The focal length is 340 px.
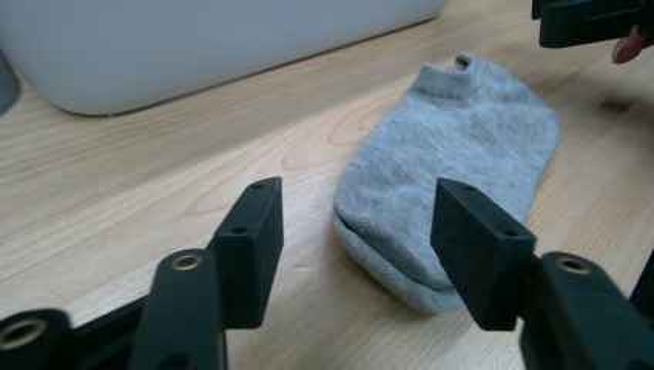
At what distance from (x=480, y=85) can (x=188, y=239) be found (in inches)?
6.51

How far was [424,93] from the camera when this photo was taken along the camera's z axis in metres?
0.183

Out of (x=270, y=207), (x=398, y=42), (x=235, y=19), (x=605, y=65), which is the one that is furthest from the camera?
(x=605, y=65)

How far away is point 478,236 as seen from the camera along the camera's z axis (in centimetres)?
7.5

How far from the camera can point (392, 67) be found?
225 mm

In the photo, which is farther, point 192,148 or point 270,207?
point 192,148

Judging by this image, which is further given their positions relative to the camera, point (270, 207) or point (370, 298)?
point (370, 298)

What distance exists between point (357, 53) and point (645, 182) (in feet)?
0.627

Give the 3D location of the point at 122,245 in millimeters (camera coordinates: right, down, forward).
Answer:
(-74, 22, 121)

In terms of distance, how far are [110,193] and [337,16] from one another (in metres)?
0.155

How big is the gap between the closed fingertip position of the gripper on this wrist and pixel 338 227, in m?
0.012

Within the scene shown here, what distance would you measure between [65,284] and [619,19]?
28.1 centimetres

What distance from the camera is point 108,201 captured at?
0.130 m

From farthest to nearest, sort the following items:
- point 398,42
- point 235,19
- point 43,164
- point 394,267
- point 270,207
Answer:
point 398,42, point 235,19, point 43,164, point 394,267, point 270,207

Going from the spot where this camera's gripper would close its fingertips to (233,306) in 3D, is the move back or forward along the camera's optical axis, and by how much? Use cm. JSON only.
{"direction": "back", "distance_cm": 3.9}

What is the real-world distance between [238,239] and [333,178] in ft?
0.298

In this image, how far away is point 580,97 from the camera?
24.3 cm

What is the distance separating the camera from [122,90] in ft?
0.486

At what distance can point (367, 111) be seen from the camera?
7.52 inches

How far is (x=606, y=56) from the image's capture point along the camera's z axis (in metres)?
0.294

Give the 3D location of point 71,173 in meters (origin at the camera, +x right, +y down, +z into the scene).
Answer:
(-0.104, -0.005, 0.135)

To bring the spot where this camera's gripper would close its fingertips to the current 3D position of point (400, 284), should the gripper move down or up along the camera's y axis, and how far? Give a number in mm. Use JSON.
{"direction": "down", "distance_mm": 27}

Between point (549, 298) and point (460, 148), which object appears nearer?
point (549, 298)

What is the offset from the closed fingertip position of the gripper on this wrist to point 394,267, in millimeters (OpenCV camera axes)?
(12, 19, -4)

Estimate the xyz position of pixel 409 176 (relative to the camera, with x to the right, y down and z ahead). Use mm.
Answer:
(34, -4, 140)

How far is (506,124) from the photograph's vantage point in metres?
0.174

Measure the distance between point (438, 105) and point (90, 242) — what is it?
0.169 m
